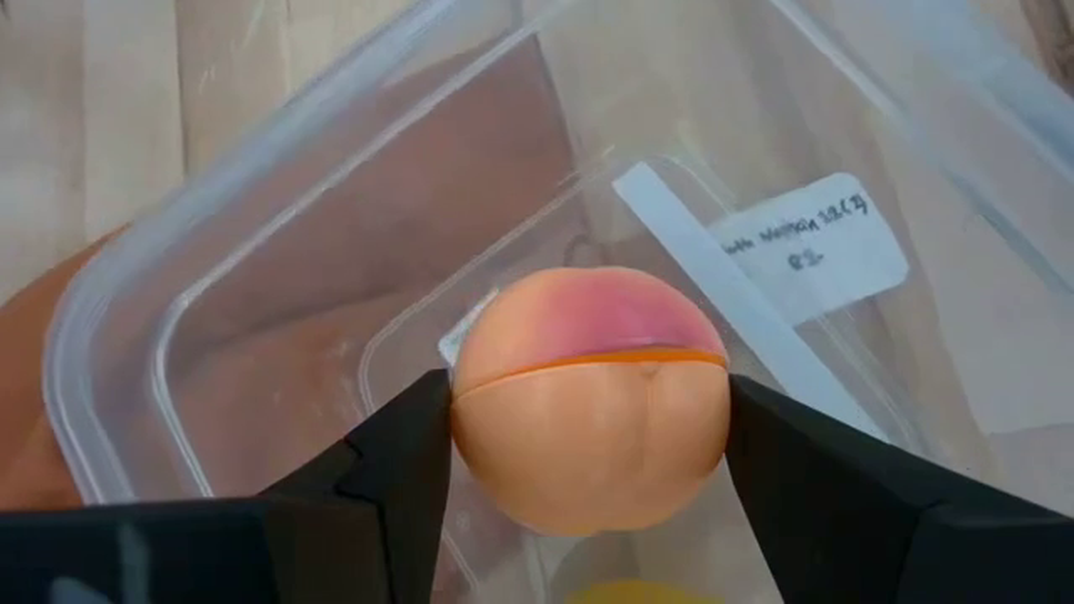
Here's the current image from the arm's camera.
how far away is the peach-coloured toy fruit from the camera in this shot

83 mm.

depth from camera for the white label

153 mm.

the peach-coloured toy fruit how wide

47 mm.

